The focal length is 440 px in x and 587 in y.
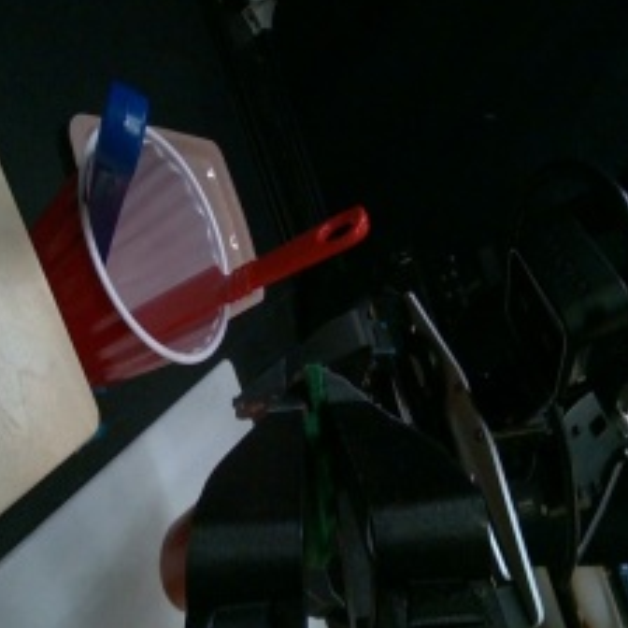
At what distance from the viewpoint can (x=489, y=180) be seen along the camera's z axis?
71.4cm

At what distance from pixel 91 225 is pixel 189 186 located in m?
0.082

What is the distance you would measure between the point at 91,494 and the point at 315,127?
24.43 inches

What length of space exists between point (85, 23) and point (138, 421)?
0.253 metres

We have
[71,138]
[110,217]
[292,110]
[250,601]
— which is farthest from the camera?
[292,110]

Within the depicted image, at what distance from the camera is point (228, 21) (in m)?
0.609

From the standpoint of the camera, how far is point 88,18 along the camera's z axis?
14.31 inches

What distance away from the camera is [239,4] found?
0.662 meters

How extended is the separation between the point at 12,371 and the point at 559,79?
2.496ft

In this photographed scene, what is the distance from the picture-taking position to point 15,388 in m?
0.132

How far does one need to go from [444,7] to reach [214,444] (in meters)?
0.620

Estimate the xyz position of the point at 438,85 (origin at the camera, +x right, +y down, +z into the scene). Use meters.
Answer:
(0.200, -0.275, 0.710)

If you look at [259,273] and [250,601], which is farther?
[259,273]

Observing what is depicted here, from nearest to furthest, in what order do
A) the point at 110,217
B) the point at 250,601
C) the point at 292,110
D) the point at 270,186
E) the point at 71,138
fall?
the point at 250,601, the point at 110,217, the point at 71,138, the point at 270,186, the point at 292,110

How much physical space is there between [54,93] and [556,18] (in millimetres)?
679

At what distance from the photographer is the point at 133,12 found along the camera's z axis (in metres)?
0.421

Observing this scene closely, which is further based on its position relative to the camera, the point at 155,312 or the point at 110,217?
the point at 155,312

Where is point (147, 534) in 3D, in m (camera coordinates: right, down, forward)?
(-0.109, 0.108, 0.281)

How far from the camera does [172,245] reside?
0.265 meters

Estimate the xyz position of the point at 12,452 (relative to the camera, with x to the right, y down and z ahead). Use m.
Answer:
(-0.089, 0.031, 0.126)

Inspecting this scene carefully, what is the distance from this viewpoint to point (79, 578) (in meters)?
0.235

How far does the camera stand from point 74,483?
0.253 m

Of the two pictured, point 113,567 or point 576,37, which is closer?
point 113,567
